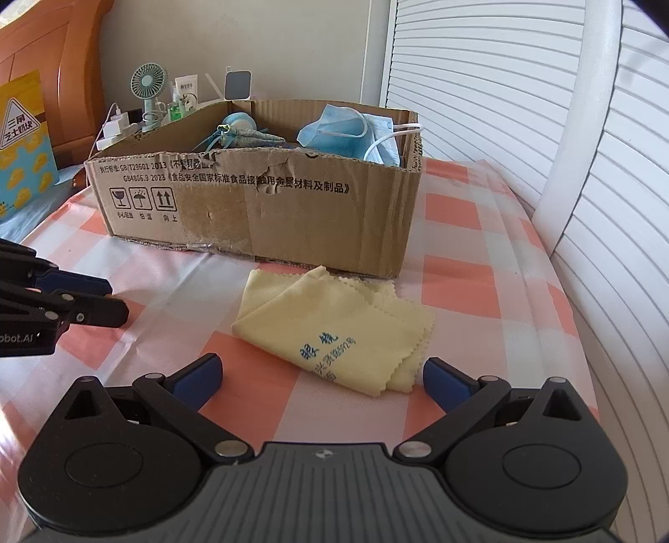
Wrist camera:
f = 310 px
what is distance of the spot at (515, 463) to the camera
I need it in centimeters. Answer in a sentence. The spot at (515, 463) lies at roughly 4.5 cm from the camera.
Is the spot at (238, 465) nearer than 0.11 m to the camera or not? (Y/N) Y
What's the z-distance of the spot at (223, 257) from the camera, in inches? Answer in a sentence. Along the camera's viewing axis, the spot at (223, 257) is 8.6 in out.
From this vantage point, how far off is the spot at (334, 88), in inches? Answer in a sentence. The z-distance from the camera to the spot at (334, 88) is 33.3 in.
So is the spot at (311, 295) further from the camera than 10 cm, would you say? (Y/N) Y
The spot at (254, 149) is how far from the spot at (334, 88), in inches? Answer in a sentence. Going straight from the spot at (334, 88) to the spot at (254, 149) covers 34.9 in.
